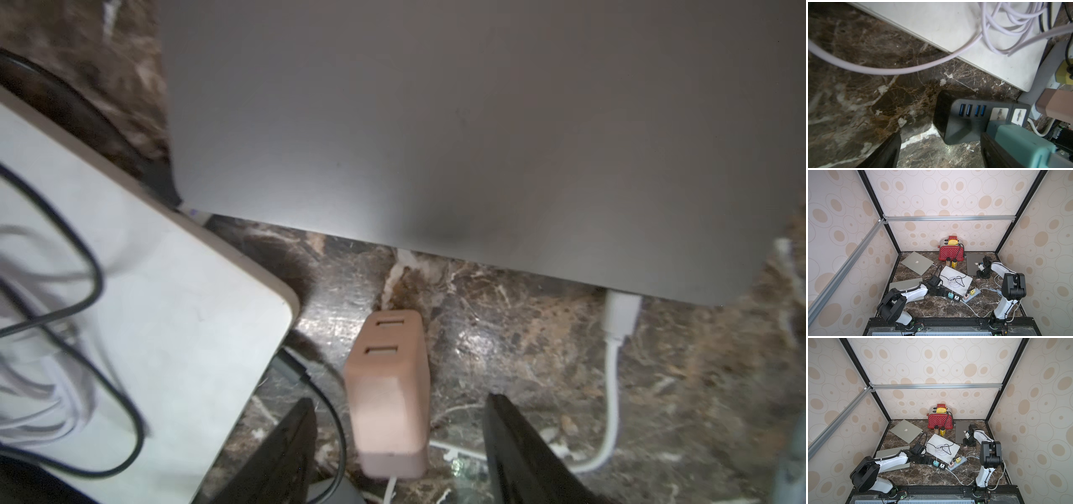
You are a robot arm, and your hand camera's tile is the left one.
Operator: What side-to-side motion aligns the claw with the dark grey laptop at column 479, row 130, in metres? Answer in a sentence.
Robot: The left/right gap between the gripper fingers and the dark grey laptop at column 479, row 130 measures 0.025 metres to the right.
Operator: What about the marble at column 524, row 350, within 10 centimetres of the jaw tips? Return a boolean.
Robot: True
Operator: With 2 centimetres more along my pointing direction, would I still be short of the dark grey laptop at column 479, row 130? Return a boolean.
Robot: True
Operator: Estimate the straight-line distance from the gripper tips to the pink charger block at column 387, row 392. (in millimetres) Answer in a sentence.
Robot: The gap from the gripper tips to the pink charger block at column 387, row 392 is around 8 millimetres.
